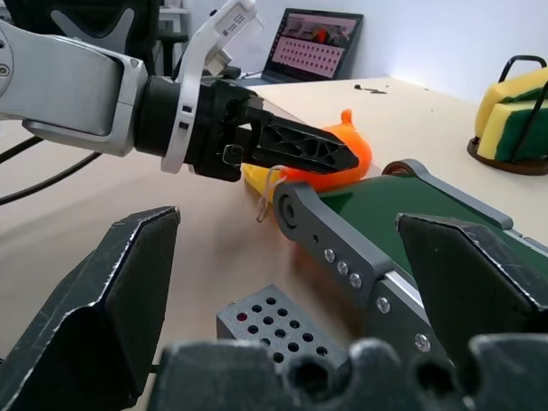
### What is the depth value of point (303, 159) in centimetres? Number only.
24.6

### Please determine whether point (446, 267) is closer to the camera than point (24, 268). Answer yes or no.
Yes.

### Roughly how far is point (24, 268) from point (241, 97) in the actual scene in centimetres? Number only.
18.9

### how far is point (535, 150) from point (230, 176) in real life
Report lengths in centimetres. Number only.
42.0

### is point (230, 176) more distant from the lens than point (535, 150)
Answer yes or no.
No.

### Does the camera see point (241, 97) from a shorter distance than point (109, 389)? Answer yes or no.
No.

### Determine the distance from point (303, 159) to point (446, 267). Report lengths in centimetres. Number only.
17.3

